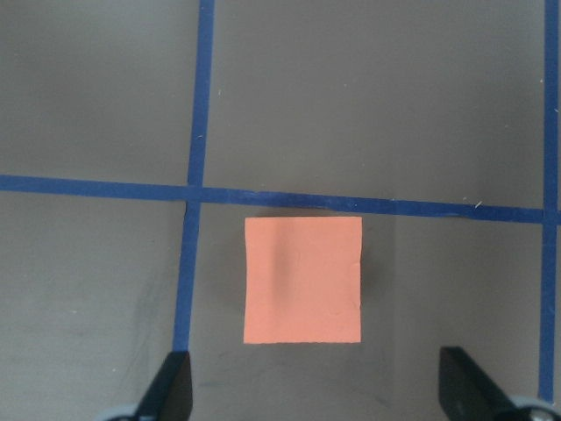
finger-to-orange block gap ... 4.4 cm
